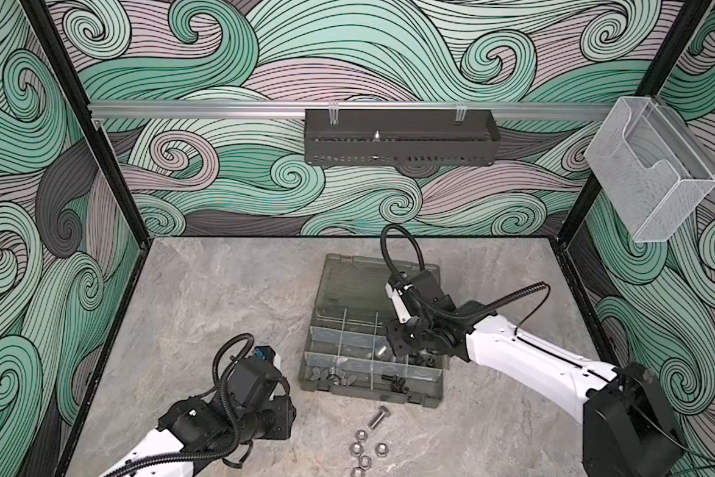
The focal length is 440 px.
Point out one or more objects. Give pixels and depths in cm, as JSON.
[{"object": "silver wing nut", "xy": [337, 376], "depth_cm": 95.4}, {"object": "black hex bolt", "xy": [398, 384], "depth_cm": 93.9}, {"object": "pile of bolts and nuts", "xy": [358, 475], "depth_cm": 83.5}]
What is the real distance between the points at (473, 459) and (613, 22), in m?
0.878
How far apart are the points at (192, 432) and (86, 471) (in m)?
0.461
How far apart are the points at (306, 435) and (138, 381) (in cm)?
38.6
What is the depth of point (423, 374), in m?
0.946
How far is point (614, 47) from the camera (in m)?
0.885
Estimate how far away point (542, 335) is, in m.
1.034
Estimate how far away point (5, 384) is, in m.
0.768
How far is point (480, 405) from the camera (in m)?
0.927
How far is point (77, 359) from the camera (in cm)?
97.3
